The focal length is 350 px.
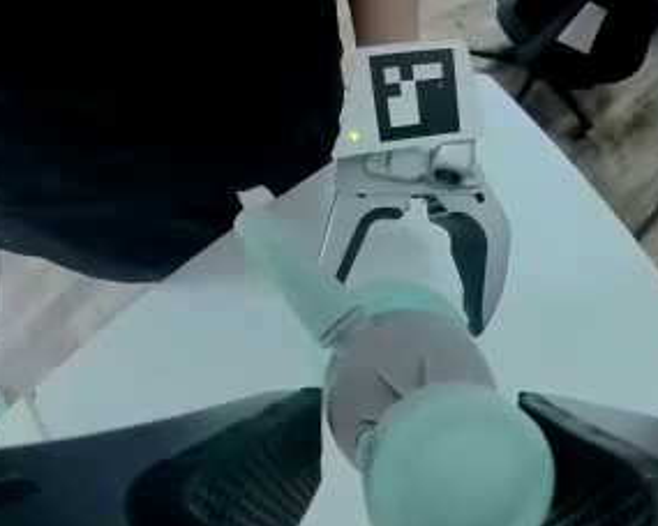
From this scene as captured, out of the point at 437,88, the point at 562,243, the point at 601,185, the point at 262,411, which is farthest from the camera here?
the point at 601,185

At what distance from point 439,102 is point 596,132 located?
1.447m

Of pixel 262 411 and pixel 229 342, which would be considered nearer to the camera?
pixel 262 411

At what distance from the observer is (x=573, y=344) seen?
1.133 feet

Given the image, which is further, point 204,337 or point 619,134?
point 619,134

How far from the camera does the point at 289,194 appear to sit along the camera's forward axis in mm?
417

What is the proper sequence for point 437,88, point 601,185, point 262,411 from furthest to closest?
point 601,185
point 437,88
point 262,411

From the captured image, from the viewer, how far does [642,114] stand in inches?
42.17

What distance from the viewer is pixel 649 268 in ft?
1.122

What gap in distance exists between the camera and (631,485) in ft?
0.139

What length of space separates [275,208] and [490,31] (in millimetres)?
1534

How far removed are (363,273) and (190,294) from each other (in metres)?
0.200

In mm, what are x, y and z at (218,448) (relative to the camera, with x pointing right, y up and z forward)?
(-21, -34, 63)

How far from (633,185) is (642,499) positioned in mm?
1552

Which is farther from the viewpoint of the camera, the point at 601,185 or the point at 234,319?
the point at 601,185

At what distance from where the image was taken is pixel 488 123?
0.410 m

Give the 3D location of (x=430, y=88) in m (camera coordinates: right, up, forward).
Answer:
(0.052, 0.095, 0.169)

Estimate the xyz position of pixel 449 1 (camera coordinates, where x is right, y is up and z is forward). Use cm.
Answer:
(51.8, 126.8, 133.5)

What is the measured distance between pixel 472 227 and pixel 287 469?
196 millimetres

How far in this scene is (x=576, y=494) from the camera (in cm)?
6.0

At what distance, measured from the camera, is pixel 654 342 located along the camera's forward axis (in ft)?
1.065

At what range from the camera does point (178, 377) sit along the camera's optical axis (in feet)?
1.301

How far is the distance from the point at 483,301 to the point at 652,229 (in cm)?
119.1
